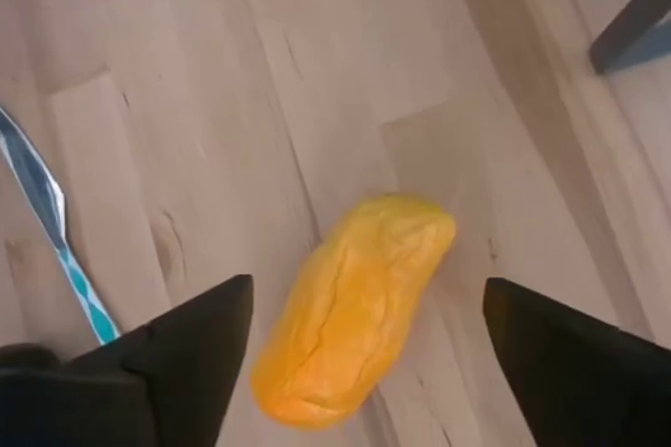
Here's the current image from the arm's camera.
### What planar nudge makes the fingers point straight at the yellow-orange oblong fruit @ (346, 306)?
left 7 millimeters, down 38 millimeters

### find the forward offset of the yellow-orange oblong fruit @ (346, 306) from the fingertips along the approach axis
about 52 millimeters

